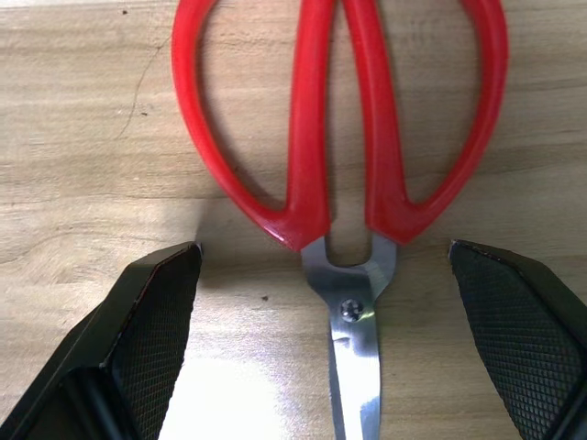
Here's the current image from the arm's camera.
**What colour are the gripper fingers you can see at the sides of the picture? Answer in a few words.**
They are black.

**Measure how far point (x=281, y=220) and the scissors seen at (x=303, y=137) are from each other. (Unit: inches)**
0.9

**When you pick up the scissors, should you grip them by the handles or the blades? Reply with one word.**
Handles

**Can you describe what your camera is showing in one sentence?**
A pair of scissors with red handles lies on a wood-grain surface between my two black gripper fingers.

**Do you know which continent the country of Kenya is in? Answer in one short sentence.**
Kenya is in Africa.

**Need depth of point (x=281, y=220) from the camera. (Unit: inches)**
3.9

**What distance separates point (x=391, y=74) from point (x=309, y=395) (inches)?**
3.8

